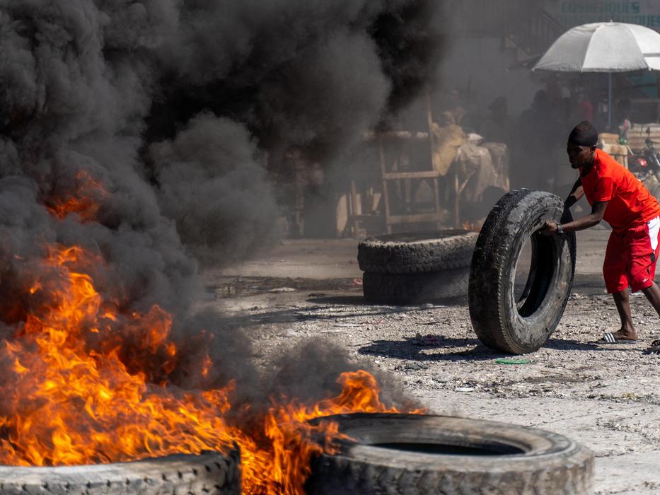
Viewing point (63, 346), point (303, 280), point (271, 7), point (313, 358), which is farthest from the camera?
point (303, 280)

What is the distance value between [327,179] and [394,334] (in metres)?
1.61

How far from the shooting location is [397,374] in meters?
7.01

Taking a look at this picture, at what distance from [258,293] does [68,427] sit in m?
6.65

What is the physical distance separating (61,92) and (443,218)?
12262mm

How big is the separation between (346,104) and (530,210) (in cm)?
148

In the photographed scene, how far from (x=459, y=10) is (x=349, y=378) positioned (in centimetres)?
452

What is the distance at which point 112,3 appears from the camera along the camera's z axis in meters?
5.76

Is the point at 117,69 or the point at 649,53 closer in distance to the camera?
the point at 117,69

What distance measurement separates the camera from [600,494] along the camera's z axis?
440cm

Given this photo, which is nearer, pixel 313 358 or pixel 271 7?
pixel 313 358

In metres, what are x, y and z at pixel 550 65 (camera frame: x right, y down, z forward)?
(3.72, -3.08, 18.51)

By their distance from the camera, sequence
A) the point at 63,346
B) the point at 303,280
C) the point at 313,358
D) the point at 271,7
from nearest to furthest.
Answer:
1. the point at 63,346
2. the point at 313,358
3. the point at 271,7
4. the point at 303,280

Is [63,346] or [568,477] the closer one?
[568,477]

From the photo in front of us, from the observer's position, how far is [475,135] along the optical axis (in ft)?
62.8

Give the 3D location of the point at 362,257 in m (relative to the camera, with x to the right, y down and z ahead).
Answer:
(0.30, 0.09, 9.96)

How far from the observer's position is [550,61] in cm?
1863

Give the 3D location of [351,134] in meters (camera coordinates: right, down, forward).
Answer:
(0.16, -0.80, 7.78)

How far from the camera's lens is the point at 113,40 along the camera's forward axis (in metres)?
5.80

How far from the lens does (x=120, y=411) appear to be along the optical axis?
4251mm

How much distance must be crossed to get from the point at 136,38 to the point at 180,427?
2.49m

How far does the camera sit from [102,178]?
17.5 feet

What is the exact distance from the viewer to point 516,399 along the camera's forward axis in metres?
6.22
